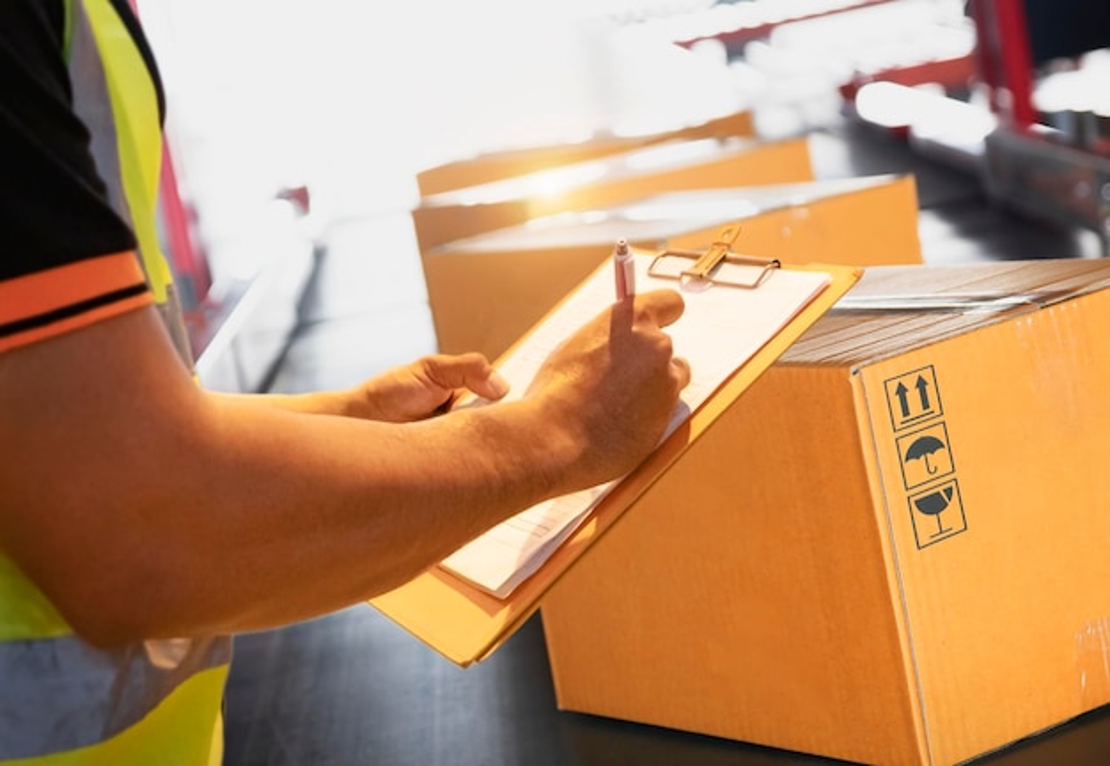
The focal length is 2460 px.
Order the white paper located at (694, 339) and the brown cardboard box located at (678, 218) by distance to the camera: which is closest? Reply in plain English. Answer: Of the white paper located at (694, 339) and the brown cardboard box located at (678, 218), the lower depth value goes to the white paper.
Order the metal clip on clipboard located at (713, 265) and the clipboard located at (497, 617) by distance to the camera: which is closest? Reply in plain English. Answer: Of the metal clip on clipboard located at (713, 265) and the clipboard located at (497, 617), the lower depth value goes to the clipboard.
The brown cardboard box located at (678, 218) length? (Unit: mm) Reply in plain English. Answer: The longest side of the brown cardboard box located at (678, 218) is approximately 449 mm.
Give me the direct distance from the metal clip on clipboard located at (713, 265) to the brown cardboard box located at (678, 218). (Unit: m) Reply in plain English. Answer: A straight line from the metal clip on clipboard located at (713, 265) to the brown cardboard box located at (678, 218) would be 0.704 m long.
